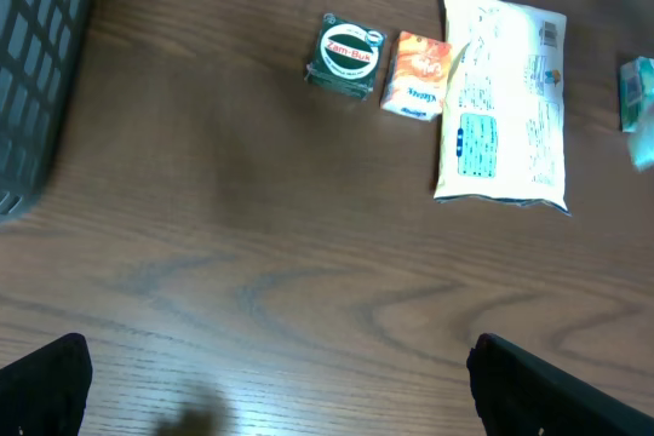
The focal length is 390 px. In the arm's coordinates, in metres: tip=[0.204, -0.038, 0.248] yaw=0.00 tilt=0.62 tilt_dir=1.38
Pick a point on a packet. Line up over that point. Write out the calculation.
Packet: at (504, 104)
Where the gripper would land: (235, 301)
Gap right in the picture ~ 0.243 m
Gap up in the picture ~ 0.181 m
Picture right, in the arm's axes = (cos(yaw), sin(yaw)) = (cos(0.00), sin(0.00)) = (1.000, 0.000)
Picture up, in the arm's axes = (-sin(yaw), cos(yaw)) = (0.000, 1.000)
Move = gap right * picture right + gap up * picture up = 0.243 * (1.000, 0.000) + 0.181 * (0.000, 1.000) = (0.243, 0.181) m
New position = tip + move = (0.204, -0.038) + (0.243, 0.181) = (0.447, 0.143) m
Distance to move = sqrt(0.243**2 + 0.181**2) = 0.303 m
Lined up already (within 0.02 m)? 0.303 >= 0.02, so no
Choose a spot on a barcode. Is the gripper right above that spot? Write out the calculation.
Barcode: at (549, 28)
Where the gripper would land: (235, 301)
Gap right in the picture ~ 0.295 m
Gap up in the picture ~ 0.261 m
Picture right, in the arm's axes = (cos(yaw), sin(yaw)) = (cos(0.00), sin(0.00)) = (1.000, 0.000)
Picture up, in the arm's axes = (-sin(yaw), cos(yaw)) = (0.000, 1.000)
Move = gap right * picture right + gap up * picture up = 0.295 * (1.000, 0.000) + 0.261 * (0.000, 1.000) = (0.295, 0.261) m
New position = tip + move = (0.204, -0.038) + (0.295, 0.261) = (0.499, 0.223) m
Distance to move = sqrt(0.295**2 + 0.261**2) = 0.394 m
Lined up (within 0.02 m)? 0.394 >= 0.02, so no
